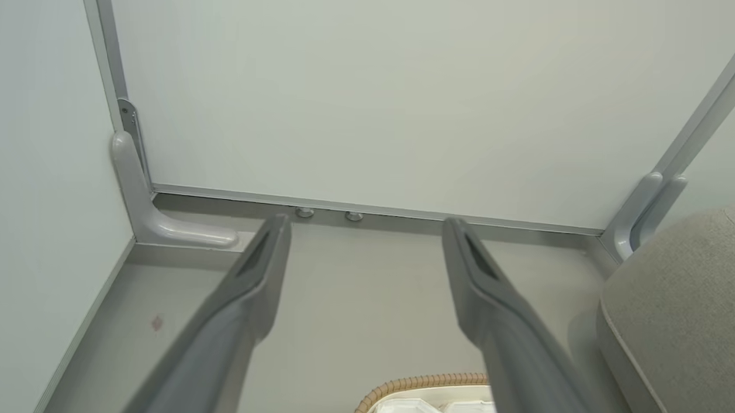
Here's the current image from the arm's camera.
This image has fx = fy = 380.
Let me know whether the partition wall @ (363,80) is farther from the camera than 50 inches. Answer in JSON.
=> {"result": false}
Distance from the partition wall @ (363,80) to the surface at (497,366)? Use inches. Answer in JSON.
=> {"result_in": 21.9}
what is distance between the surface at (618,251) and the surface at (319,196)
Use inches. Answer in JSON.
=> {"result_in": 25.1}
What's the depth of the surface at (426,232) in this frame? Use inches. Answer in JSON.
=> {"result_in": 32.8}
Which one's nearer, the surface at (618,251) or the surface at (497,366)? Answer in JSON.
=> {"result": "surface at (497,366)"}
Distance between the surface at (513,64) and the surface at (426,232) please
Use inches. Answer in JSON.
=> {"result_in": 15.1}
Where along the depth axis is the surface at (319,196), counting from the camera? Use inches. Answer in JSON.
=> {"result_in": 28.2}
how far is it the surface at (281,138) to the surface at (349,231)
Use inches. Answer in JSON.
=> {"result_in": 10.1}
